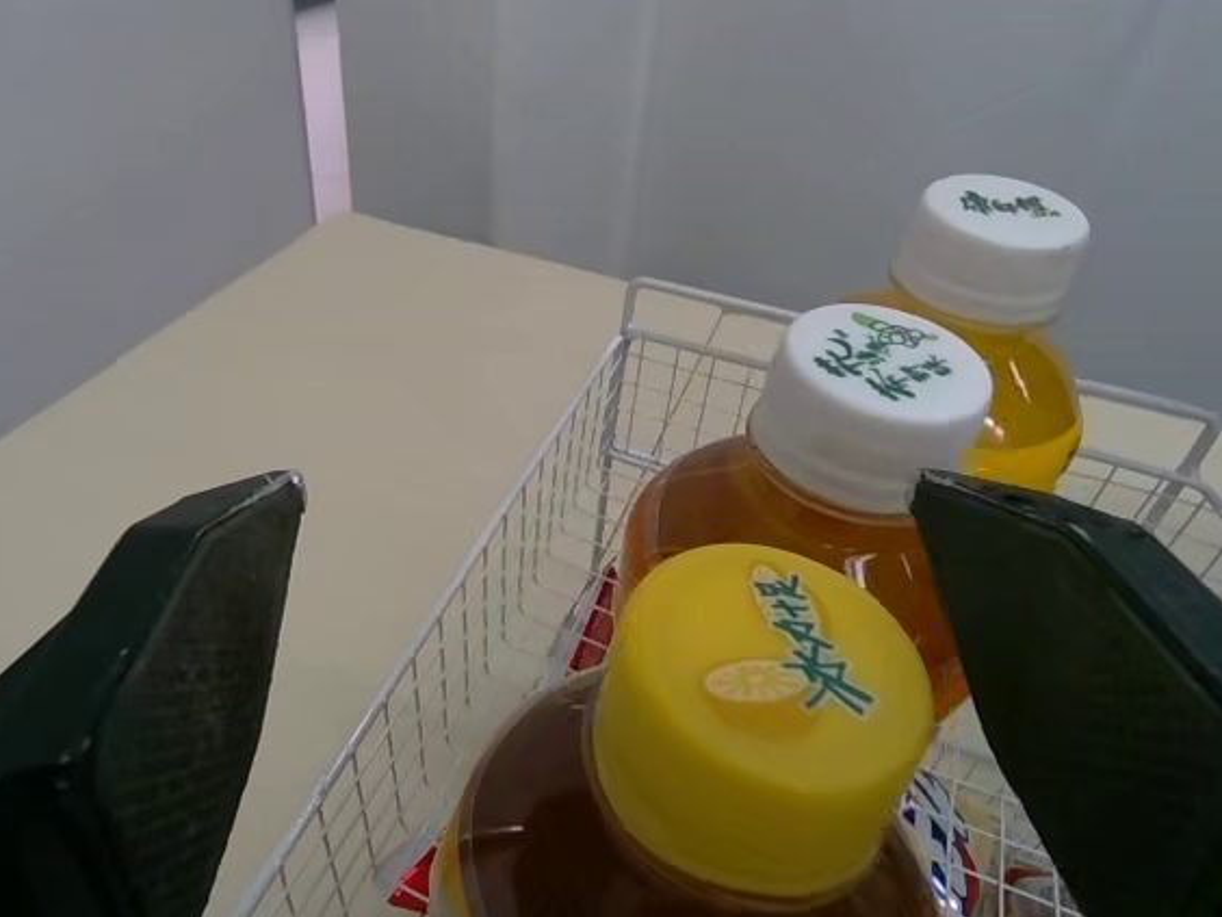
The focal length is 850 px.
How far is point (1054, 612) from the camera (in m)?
0.075
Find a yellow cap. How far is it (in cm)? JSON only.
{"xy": [761, 729], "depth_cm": 7.0}
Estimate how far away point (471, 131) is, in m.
0.822
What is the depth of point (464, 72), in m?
0.793
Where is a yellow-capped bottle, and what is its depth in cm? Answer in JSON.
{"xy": [709, 783], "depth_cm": 7.0}
